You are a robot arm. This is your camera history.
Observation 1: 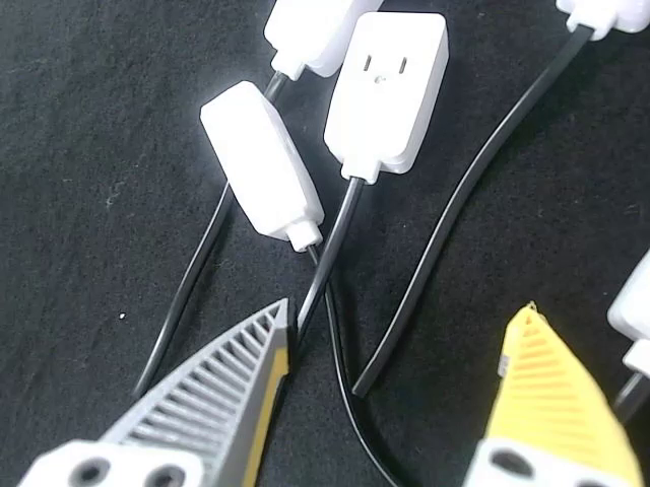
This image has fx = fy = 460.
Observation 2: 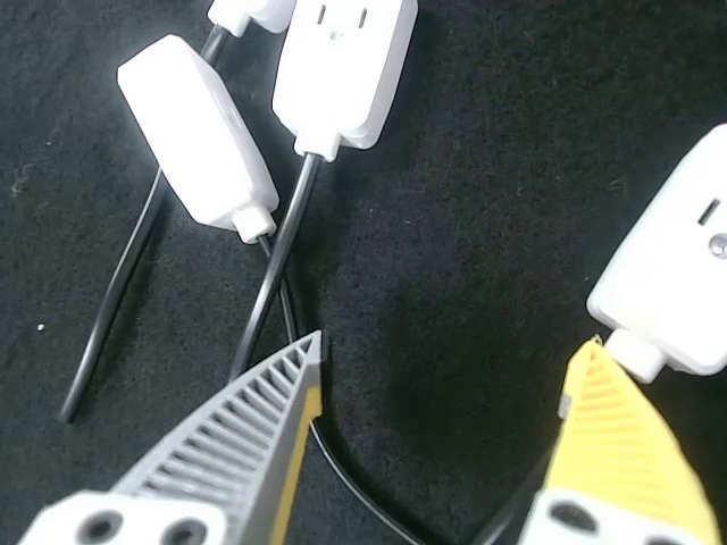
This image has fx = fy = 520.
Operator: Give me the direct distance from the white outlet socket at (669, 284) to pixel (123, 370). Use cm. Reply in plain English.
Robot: Looks like 15.3 centimetres.
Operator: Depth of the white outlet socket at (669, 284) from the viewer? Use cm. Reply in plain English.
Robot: 11.3 centimetres from the camera.
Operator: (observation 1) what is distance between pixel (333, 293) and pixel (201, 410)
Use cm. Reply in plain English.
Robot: Approximately 7.7 centimetres.
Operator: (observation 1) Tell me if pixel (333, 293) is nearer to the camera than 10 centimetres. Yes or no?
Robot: No.
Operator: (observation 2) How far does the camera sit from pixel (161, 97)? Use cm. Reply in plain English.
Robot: I'd estimate 13.9 centimetres.
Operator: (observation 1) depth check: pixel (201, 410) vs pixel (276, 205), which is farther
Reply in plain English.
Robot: The farther one is pixel (276, 205).
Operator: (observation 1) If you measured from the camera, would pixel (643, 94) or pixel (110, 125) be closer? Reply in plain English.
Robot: Pixel (643, 94), by the look of it.
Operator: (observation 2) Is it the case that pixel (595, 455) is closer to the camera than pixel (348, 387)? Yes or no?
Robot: Yes.
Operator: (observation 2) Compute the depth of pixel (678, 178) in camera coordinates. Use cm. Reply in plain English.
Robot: Somewhere near 11.7 centimetres.
